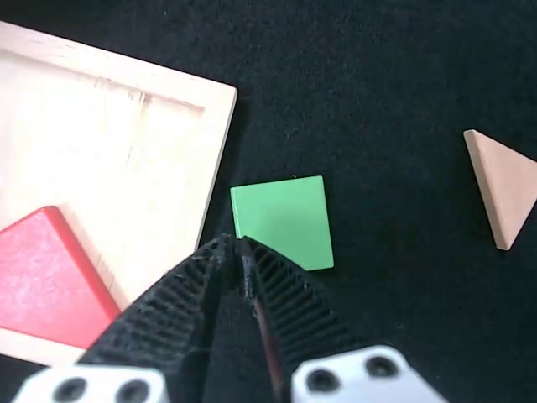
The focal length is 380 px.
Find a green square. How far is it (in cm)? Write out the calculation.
Location: (283, 220)
Edges: (235, 233), (328, 221)
Span in the image = sqrt((328 - 235)**2 + (233 - 221)**2) = 94 px
True span ~ 3.7 cm
Depth = focal length * true span / span in the image = 380 * 3.7 / 94 = 15.0 cm
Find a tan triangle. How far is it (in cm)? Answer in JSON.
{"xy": [503, 189], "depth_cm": 15.6}
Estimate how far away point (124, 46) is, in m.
0.153
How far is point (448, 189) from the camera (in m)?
0.159
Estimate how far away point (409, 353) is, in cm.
16.0
